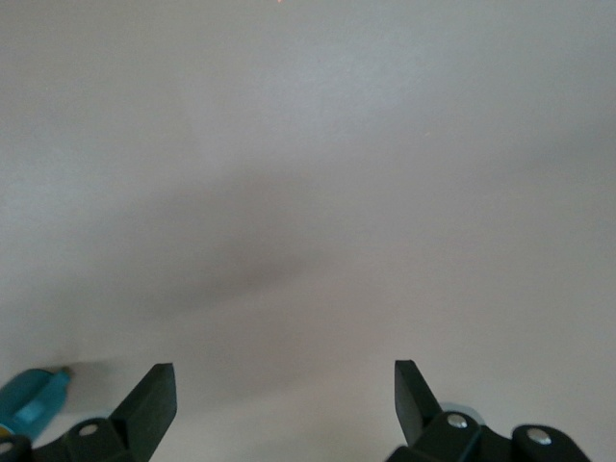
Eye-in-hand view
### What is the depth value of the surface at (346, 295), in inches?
Its depth is about 20.0 in.

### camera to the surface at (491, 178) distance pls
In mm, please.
The camera is 474 mm from the surface at (491, 178).

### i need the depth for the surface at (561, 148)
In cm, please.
About 46.9 cm from the camera.

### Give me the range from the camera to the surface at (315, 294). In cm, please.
It's 50.5 cm away.

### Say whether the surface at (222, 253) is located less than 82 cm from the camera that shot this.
Yes.

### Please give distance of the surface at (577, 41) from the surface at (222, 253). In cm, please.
The distance is about 50.0 cm.

